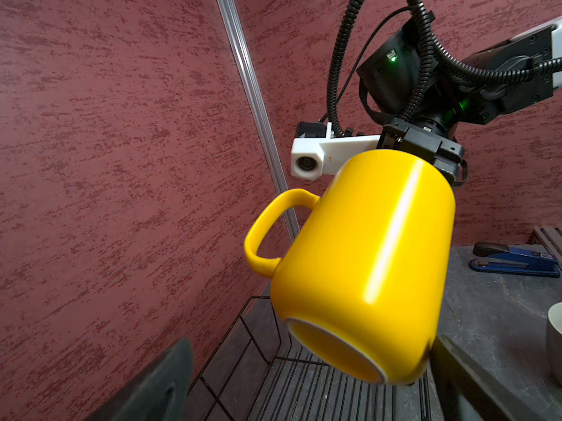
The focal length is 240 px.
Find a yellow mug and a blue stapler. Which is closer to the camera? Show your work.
Yellow mug: pixel (359, 275), depth ≈ 9.4 cm
Blue stapler: pixel (521, 262), depth ≈ 52.8 cm
Compare the depths: 9.4 < 52.8
Closer: yellow mug
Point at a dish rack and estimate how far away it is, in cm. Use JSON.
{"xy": [264, 384], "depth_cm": 46.4}
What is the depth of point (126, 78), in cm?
44.0
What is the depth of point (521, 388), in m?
0.355
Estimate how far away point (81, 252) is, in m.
0.368
